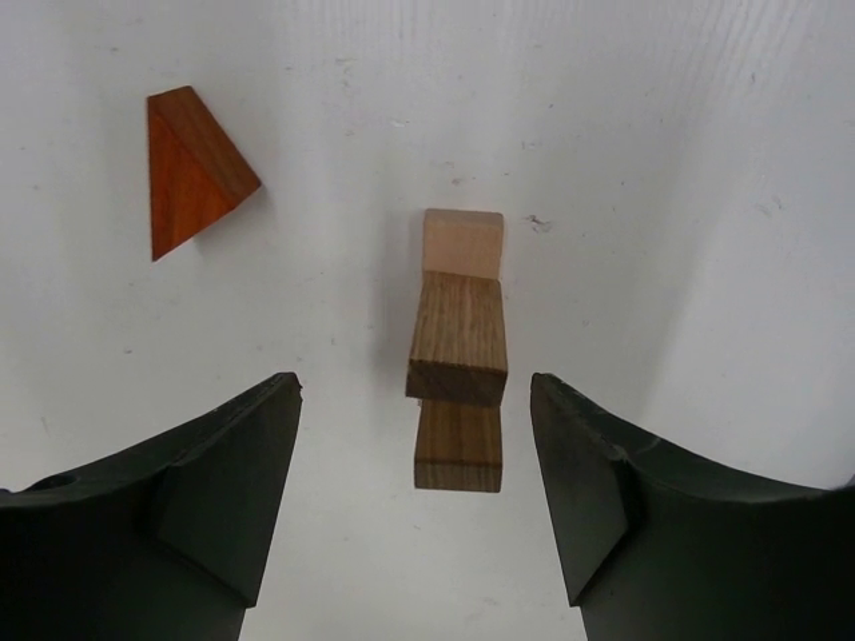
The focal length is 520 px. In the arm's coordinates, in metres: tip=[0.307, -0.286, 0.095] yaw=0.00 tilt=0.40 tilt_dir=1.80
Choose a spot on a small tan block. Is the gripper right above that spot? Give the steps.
Small tan block: at (464, 241)
Going straight down, the gripper lands at: (412, 375)
Gap right in the picture ~ 0.012 m
Gap up in the picture ~ 0.021 m
Picture right, in the arm's axes = (cos(yaw), sin(yaw)) = (cos(0.00), sin(0.00)) = (1.000, 0.000)
Picture up, in the arm's axes = (-sin(yaw), cos(yaw)) = (0.000, 1.000)
Move = gap right * picture right + gap up * picture up = 0.012 * (1.000, 0.000) + 0.021 * (0.000, 1.000) = (0.012, 0.021) m
Goal = tip + move = (0.307, -0.286) + (0.012, 0.021) = (0.319, -0.265) m
Length of the move = sqrt(0.012**2 + 0.021**2) = 0.024 m
Lined up (within 0.02 m)? 0.024 >= 0.02, so no
